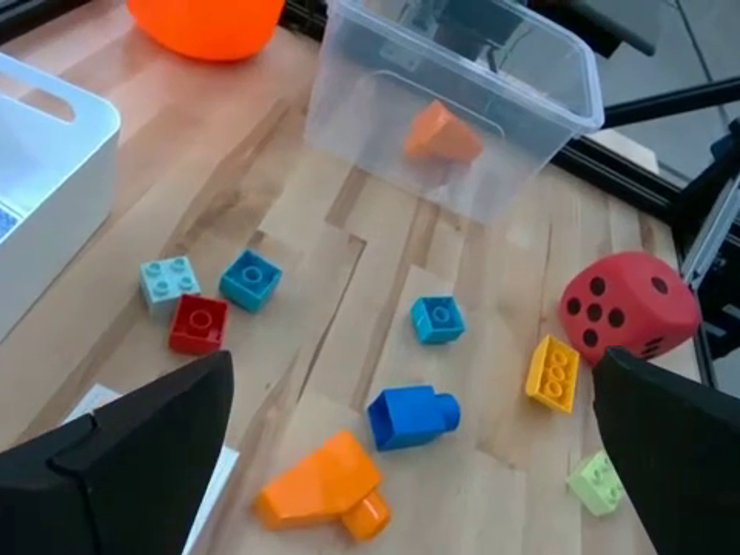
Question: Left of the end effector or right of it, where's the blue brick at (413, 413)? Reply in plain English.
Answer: right

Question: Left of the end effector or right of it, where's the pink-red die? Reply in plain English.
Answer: right

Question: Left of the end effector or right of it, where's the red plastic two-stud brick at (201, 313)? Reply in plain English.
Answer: left

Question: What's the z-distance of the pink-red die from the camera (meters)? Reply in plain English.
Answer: Its depth is about 0.408 m.

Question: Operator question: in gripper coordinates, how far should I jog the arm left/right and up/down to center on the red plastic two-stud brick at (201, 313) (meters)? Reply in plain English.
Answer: Move 0.117 m left and 0.074 m down.

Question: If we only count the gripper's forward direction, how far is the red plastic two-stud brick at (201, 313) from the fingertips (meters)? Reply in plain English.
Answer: Something like 0.201 m.

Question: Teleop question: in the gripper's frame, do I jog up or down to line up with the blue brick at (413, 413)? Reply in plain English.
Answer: It's down in the gripper's frame.

